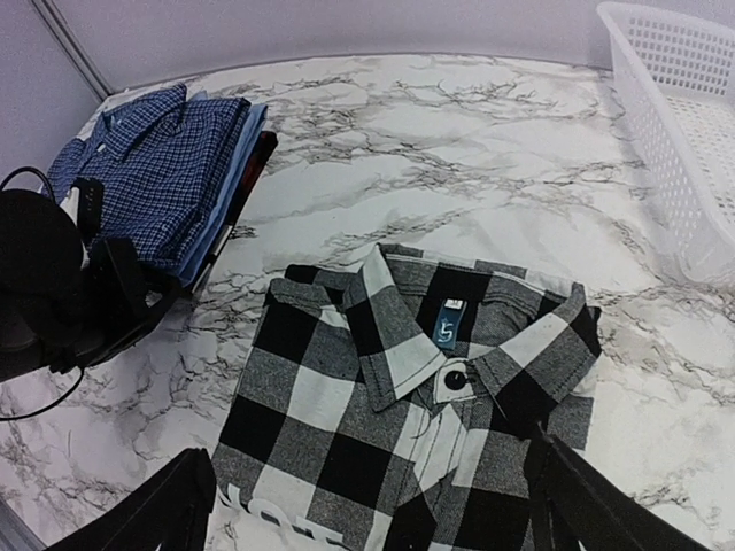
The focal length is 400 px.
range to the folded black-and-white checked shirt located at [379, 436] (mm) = 223
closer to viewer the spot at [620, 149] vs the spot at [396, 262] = spot at [396, 262]
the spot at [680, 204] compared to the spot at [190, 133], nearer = spot at [680, 204]
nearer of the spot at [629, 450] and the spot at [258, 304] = spot at [629, 450]
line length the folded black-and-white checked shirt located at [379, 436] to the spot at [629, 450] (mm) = 179
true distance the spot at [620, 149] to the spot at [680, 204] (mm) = 125
